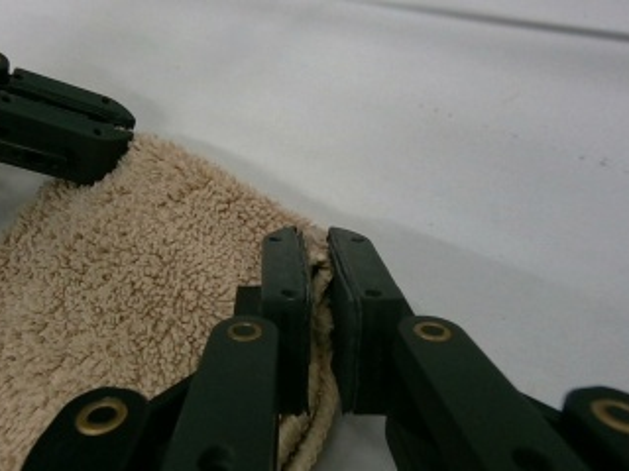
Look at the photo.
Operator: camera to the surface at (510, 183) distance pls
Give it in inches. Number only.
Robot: 4.8
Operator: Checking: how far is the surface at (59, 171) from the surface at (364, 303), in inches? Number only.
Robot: 4.2
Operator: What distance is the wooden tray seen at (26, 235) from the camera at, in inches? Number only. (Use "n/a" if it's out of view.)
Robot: n/a
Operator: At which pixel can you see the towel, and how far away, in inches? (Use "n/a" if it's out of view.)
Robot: (107, 332), 3.7 in
